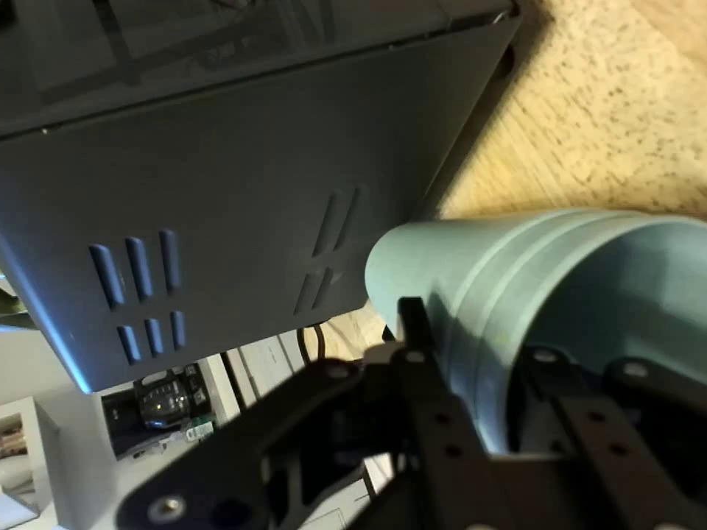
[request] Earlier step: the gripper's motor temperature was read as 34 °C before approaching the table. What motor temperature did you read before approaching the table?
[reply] The motor temperature I read was 34 °C.
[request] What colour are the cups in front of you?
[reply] The cups are a pale blue-green.
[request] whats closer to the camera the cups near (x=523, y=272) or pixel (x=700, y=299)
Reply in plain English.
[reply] Measured from the camera, the closer of the cups near (x=523, y=272) and pixel (x=700, y=299) is the cups near (x=523, y=272).
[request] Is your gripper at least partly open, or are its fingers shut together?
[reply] My gripper is at least partly open, with its fingers apart.
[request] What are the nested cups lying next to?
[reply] A dark, box-shaped appliance with vent slots
